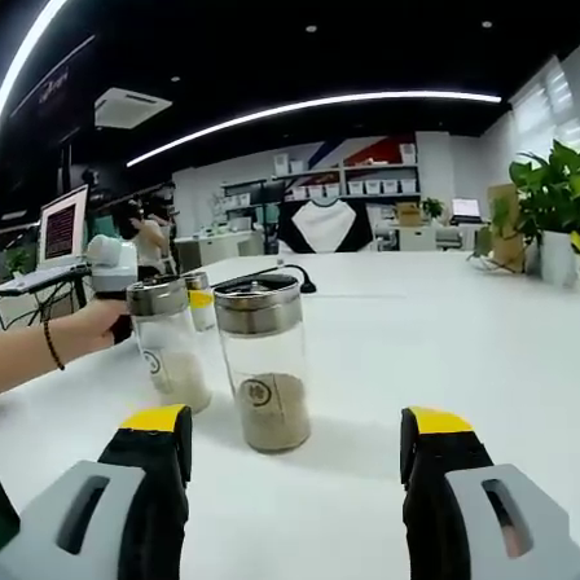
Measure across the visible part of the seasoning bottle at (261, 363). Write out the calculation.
Physical size ≈ 4.8 cm
Opposite edges: (227, 367), (304, 359)
Apparent size = √((304 − 227)² + (367 − 359)²) = 77 px
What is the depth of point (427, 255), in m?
0.937
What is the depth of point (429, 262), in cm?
81.5
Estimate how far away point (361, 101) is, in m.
3.671
